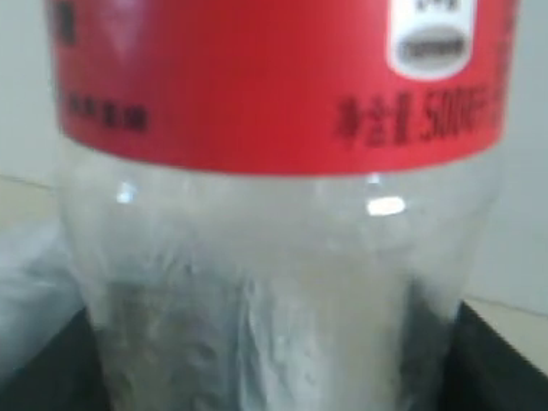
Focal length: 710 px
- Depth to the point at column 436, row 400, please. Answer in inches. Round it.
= 4
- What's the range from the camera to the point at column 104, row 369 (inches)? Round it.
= 4
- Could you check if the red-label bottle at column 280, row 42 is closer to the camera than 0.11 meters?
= yep
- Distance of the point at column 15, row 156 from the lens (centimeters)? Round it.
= 78
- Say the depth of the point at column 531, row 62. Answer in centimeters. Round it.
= 44
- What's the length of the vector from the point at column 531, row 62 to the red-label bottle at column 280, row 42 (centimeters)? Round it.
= 41
